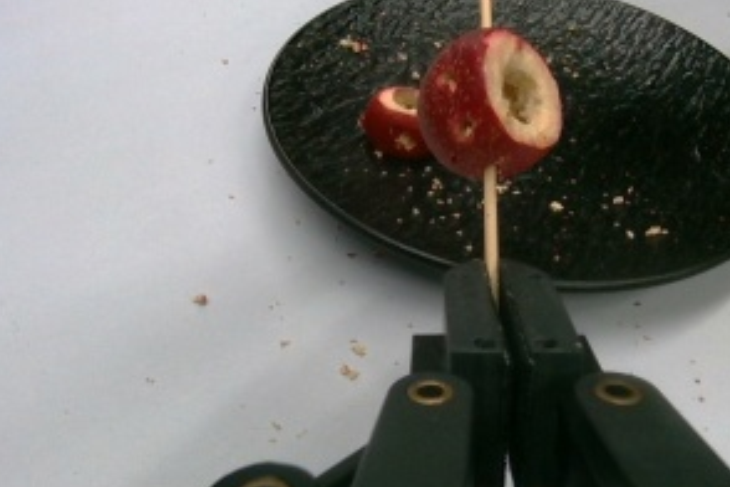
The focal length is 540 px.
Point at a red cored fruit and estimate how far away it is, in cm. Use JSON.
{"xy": [391, 115], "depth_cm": 19.2}
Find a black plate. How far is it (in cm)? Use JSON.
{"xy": [654, 195], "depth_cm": 20.0}
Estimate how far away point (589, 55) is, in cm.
26.2
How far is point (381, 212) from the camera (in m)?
0.172
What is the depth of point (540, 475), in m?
0.079
